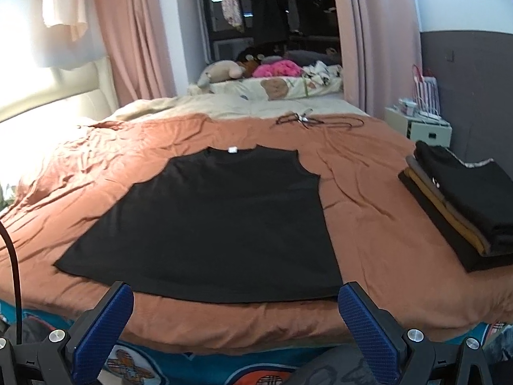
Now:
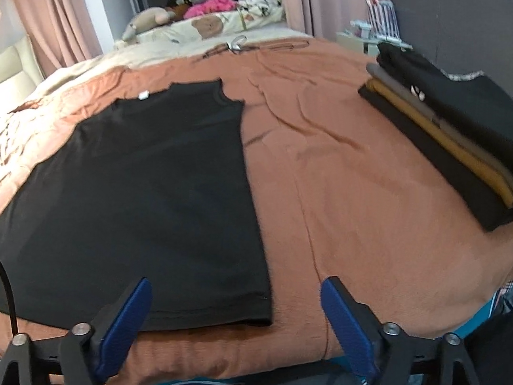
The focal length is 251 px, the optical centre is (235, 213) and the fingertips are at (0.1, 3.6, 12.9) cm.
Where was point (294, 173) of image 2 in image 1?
[354, 230]
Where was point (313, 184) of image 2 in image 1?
[364, 238]
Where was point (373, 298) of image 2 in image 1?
[393, 305]
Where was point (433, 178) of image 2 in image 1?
[438, 240]
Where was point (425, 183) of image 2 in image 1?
[432, 243]
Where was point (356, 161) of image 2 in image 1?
[390, 226]
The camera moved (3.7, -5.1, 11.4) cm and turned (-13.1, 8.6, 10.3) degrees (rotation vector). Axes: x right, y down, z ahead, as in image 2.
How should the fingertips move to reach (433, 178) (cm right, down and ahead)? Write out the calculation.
In image 1: (438, 240)
Lens distortion: too large to triangulate
Depth by eye: about 21.2 cm
Right of the camera: about 21.8 cm
Down from the camera: about -3.8 cm
Offset = (right, down, depth) - fingertips = (21.8, -3.8, 21.2) - (0.1, 3.6, 12.9) = (21.7, -7.4, 8.3) cm
Between the fingers? no
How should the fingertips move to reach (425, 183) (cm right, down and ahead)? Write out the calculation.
In image 1: (432, 243)
Lens distortion: too large to triangulate
Depth by eye: about 21.0 cm
Right of the camera: about 20.3 cm
Down from the camera: about -3.2 cm
Offset = (right, down, depth) - fingertips = (20.3, -3.2, 21.0) - (0.1, 3.6, 12.9) = (20.2, -6.8, 8.1) cm
Between the fingers? no
